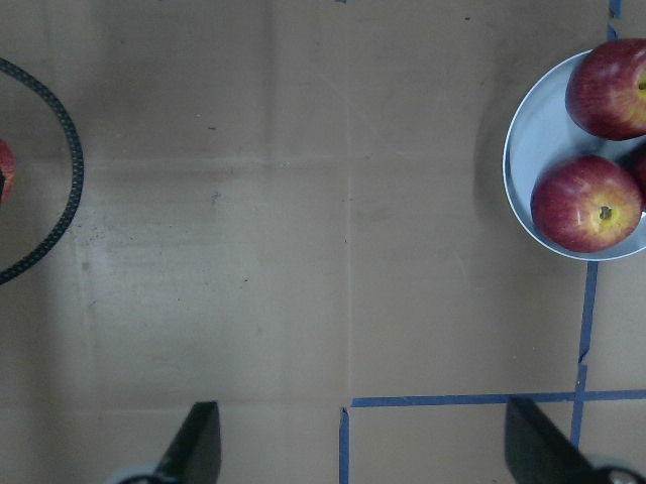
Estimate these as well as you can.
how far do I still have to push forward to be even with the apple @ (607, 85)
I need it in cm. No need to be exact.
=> 21cm
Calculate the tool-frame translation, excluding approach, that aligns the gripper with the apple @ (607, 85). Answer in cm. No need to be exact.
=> Right: 20cm / up: 16cm
